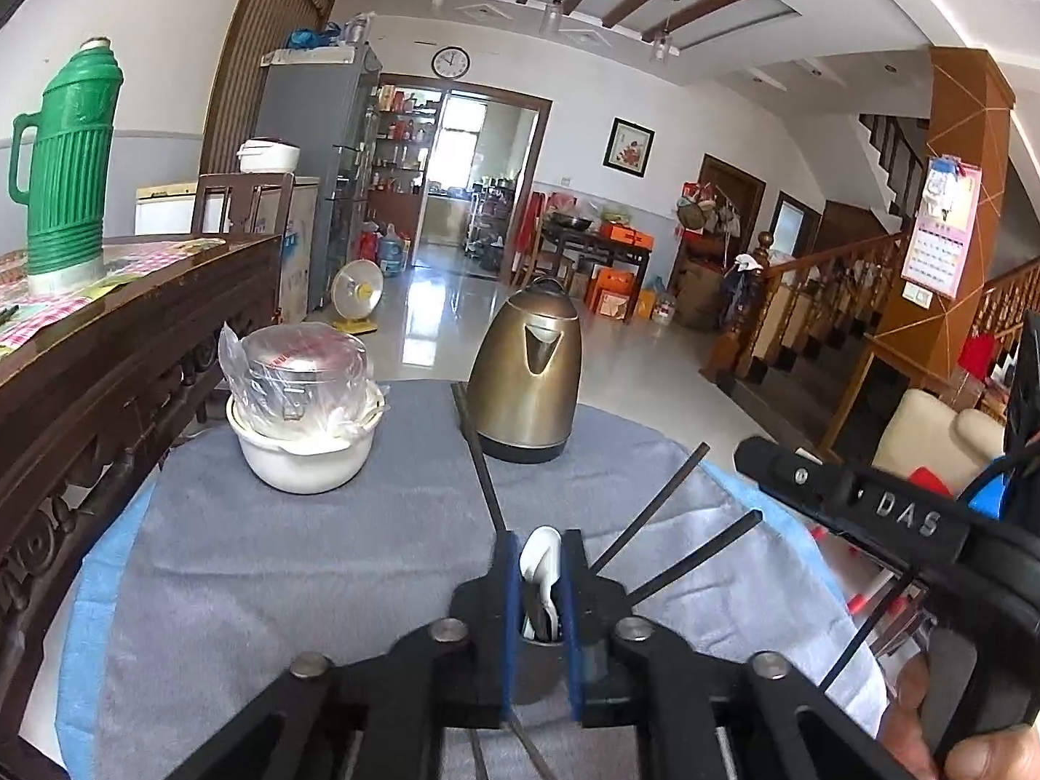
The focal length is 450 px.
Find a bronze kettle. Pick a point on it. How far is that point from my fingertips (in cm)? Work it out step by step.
Where the fingertips would meet: at (533, 546), depth ≈ 13.1 cm
Bronze kettle: at (530, 372), depth ≈ 53.8 cm
Forward = object depth - fingertip depth = 53.8 - 13.1 = 40.7 cm
Right of the fingertips ≈ -0.3 cm
Down from the fingertips ≈ -10.3 cm
Total distance = √(forward² + right² + down²) = √(40.7² + (-0.3)² + (-10.3)²) = 42.0 cm
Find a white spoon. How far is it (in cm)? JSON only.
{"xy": [540, 560], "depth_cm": 12.5}
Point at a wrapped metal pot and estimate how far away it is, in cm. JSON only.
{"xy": [301, 409], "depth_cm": 38.2}
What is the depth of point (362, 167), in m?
2.880
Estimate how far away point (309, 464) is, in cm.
40.4
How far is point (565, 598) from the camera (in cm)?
9.2
